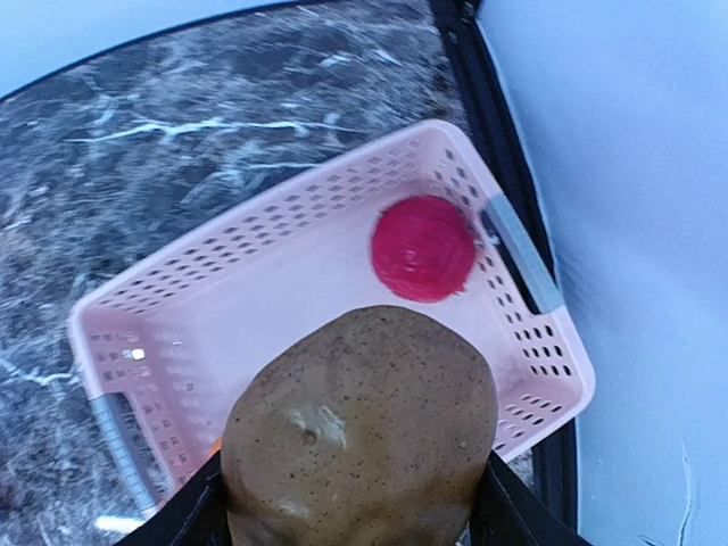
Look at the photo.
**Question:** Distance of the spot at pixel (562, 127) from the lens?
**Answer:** 29.4 cm

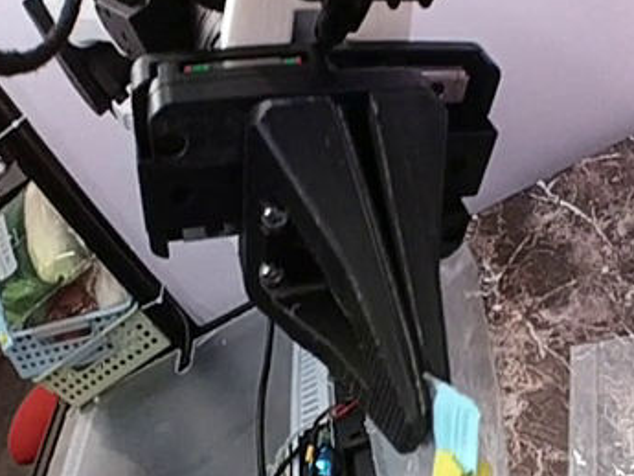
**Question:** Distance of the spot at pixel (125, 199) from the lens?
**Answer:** 73.5 cm

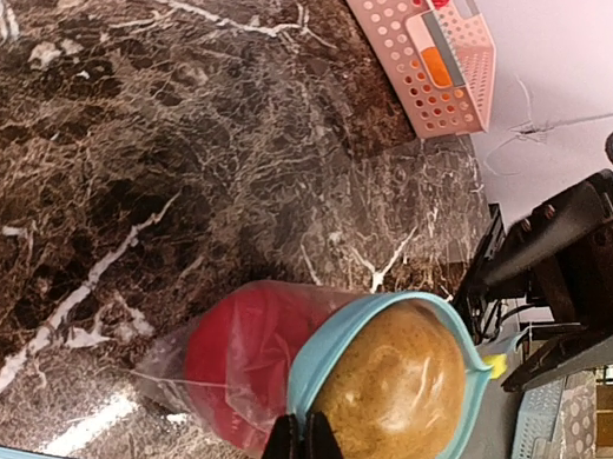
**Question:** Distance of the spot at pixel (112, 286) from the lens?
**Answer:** 16.7 cm

